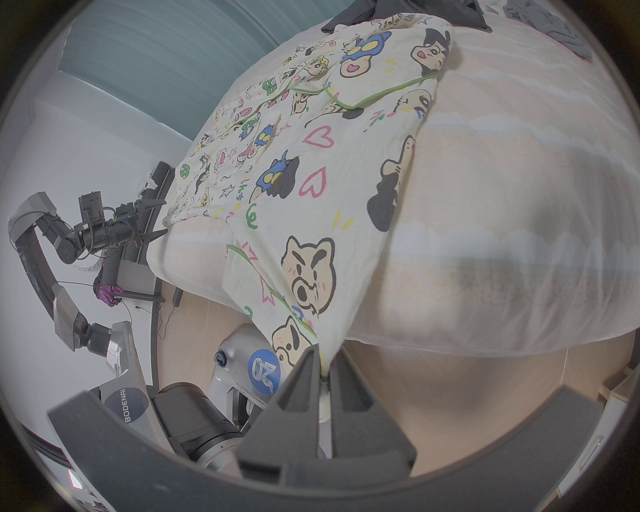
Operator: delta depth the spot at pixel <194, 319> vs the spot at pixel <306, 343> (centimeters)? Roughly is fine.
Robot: about 92 cm
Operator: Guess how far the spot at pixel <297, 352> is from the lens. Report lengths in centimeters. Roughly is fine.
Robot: about 10 cm
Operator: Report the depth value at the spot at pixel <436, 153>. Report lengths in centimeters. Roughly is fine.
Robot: about 8 cm
